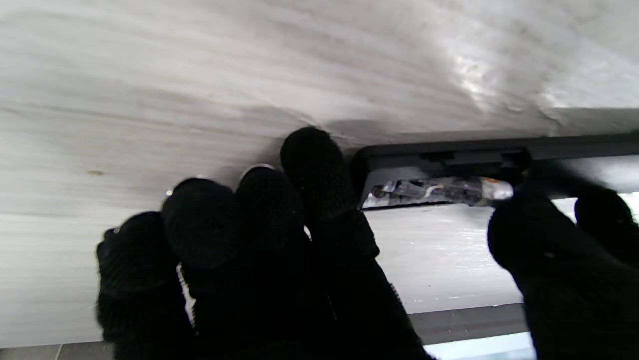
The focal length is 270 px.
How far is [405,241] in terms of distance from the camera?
0.566 ft

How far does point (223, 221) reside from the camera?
0.229ft

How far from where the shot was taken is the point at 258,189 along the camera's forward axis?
7.9 centimetres

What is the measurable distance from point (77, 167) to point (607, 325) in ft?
0.479

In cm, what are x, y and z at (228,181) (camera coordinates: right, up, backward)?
(-3.1, 0.0, -9.8)

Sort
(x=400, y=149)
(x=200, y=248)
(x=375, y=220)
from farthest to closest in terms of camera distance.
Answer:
(x=375, y=220) → (x=400, y=149) → (x=200, y=248)

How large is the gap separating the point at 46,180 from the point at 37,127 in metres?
0.025

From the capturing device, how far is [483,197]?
9.9 centimetres

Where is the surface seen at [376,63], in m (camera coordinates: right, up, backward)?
(0.015, 0.029, -0.067)

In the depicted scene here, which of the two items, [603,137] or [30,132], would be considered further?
[603,137]

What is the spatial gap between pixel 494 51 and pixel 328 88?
0.043m

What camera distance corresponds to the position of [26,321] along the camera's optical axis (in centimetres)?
21.0

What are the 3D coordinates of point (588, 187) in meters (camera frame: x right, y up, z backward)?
(0.119, -0.003, -0.118)

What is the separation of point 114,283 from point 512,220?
0.390 ft

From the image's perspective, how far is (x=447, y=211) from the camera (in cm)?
14.5

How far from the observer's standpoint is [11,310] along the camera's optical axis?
18.3cm

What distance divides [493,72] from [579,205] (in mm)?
111

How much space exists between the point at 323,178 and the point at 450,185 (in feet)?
0.149

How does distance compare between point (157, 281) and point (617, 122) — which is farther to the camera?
point (617, 122)

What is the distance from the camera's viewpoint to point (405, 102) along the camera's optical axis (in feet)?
0.257

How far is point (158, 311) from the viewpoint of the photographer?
75 millimetres

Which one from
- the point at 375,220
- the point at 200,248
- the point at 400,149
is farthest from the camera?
the point at 375,220

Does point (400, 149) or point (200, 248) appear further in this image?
point (400, 149)
